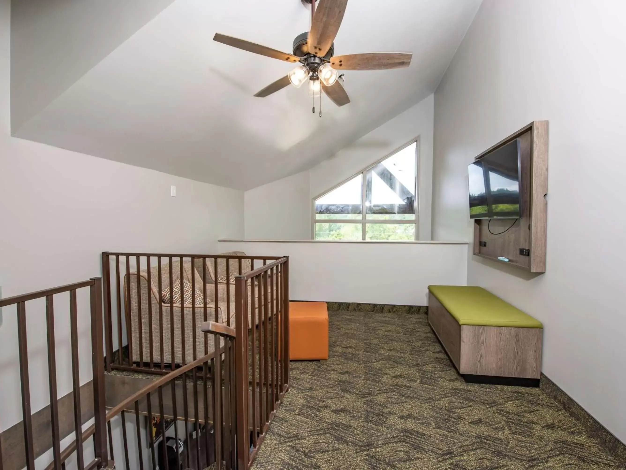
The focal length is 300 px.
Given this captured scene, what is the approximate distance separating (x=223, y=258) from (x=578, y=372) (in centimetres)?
275

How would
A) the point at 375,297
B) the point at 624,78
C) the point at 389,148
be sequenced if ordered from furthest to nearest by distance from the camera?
the point at 389,148 > the point at 375,297 > the point at 624,78

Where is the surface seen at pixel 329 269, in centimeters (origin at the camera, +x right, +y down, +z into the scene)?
(24, 49, 428)

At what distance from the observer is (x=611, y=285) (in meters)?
1.61

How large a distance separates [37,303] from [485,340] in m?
3.23

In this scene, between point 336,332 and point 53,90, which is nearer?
point 53,90

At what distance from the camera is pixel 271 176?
5.53 metres

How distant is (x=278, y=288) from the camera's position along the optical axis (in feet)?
6.83

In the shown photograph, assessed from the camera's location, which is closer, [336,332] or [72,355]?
[72,355]

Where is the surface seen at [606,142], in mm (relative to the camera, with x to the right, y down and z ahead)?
(1619, -506, 1641)

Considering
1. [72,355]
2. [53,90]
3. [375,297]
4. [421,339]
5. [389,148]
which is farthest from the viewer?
[389,148]

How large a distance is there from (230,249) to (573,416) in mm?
4079

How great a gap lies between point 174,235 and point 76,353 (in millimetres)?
2448

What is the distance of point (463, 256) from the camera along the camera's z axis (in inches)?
155

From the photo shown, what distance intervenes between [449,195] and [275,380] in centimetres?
380

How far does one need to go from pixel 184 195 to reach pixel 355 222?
3531 millimetres

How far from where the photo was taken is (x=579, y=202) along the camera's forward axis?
6.02 ft

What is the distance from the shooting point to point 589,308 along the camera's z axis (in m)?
1.76

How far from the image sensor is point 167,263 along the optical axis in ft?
11.0

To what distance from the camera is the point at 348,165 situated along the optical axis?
6145 millimetres

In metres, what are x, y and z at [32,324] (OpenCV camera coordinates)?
(-1.91, 0.61, 2.09)

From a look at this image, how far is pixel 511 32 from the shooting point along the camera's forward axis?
2670 millimetres

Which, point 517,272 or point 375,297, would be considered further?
point 375,297
